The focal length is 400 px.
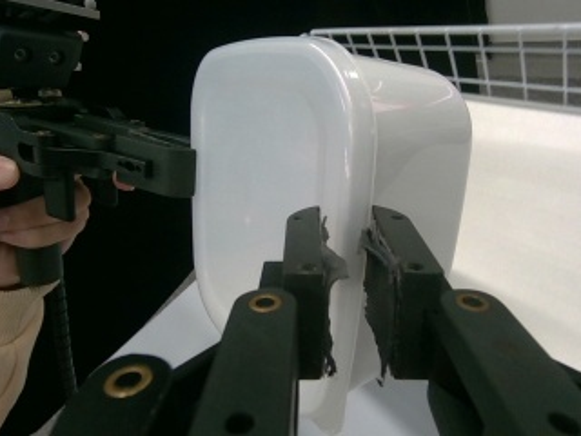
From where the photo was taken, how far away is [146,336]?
1.879ft

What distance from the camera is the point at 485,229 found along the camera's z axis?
346 mm

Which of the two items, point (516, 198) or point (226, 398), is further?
point (516, 198)

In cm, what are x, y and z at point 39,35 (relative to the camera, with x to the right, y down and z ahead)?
(-12.1, -8.8, 19.5)

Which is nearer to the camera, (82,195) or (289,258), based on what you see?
(289,258)

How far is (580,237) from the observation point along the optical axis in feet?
0.979

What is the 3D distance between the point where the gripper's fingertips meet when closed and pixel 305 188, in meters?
0.020

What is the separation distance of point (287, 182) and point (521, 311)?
250 millimetres

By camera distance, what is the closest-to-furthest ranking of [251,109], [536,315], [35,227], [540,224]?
[251,109]
[35,227]
[536,315]
[540,224]

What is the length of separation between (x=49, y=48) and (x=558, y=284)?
0.359 metres

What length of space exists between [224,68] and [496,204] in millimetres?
298

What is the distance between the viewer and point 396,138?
12.2 centimetres

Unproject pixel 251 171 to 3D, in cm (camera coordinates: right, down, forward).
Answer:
(-1.5, -1.8, 15.6)

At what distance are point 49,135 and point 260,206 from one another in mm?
98

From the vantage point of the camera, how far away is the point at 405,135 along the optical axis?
0.417 ft

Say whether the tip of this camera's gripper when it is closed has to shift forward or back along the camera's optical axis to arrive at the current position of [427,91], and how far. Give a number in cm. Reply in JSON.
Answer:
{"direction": "forward", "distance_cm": 3.1}

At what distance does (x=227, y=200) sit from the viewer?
176mm

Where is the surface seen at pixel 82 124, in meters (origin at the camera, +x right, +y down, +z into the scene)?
(-0.106, -0.048, 0.207)

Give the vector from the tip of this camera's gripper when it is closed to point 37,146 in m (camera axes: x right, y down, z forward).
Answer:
(-0.122, -0.037, 0.060)

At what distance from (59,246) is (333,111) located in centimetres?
21.0

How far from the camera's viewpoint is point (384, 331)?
8.1 cm

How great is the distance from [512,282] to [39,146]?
0.324 meters

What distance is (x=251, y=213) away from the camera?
0.165m

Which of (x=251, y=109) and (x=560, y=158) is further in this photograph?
(x=560, y=158)

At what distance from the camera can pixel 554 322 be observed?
272mm

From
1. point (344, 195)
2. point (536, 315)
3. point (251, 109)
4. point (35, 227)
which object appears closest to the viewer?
point (344, 195)

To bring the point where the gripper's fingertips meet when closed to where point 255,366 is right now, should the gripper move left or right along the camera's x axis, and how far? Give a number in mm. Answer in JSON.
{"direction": "left", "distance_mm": 20}
